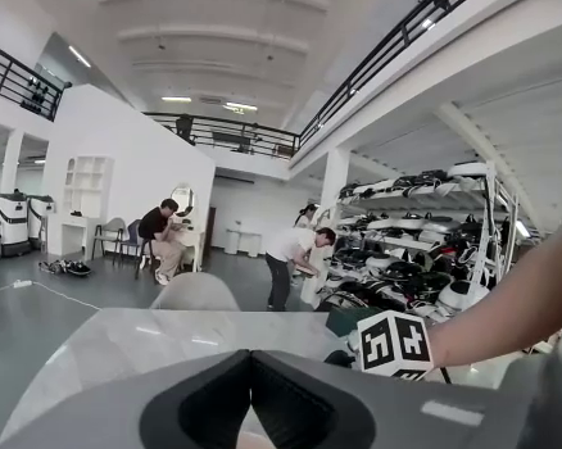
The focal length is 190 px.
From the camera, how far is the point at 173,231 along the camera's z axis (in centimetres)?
284.1

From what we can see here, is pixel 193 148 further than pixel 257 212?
No

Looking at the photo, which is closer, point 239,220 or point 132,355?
point 132,355

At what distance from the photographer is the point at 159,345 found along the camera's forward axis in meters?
0.339

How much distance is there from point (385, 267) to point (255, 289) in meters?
2.052

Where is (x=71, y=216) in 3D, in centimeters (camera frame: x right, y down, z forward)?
(-357.2, -30.5, 222.9)

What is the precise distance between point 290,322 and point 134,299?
6.769 feet

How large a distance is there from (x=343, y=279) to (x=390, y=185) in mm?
1317

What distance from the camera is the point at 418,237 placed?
1463 mm

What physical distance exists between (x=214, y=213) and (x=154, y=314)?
4704mm

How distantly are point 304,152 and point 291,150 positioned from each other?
149.0 cm

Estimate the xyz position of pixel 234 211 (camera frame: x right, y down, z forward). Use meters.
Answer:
(-1.273, -0.389, 5.249)

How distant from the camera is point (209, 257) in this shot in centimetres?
471.0

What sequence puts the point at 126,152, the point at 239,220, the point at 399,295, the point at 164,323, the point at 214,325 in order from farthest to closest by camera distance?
the point at 239,220, the point at 126,152, the point at 399,295, the point at 214,325, the point at 164,323

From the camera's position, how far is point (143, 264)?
107.53 inches

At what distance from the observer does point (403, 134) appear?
2.466 meters

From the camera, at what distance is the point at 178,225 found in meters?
2.919

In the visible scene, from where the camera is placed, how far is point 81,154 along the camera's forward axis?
258.9cm

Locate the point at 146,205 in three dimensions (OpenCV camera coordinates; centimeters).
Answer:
(-246.5, -42.1, 311.8)

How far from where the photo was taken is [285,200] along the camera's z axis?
5618 mm

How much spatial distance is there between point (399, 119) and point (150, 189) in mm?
3869

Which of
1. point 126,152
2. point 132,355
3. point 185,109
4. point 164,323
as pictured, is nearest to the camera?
point 132,355

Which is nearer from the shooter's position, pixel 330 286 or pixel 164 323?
pixel 164 323
